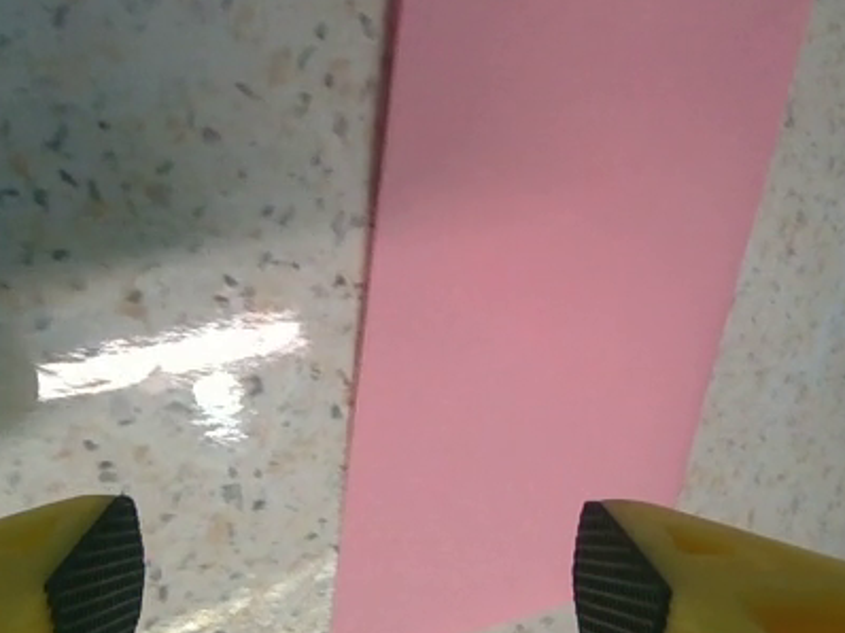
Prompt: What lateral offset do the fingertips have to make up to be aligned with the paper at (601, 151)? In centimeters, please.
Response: right by 4.5 cm

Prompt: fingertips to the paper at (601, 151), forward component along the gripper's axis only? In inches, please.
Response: 3.1 in

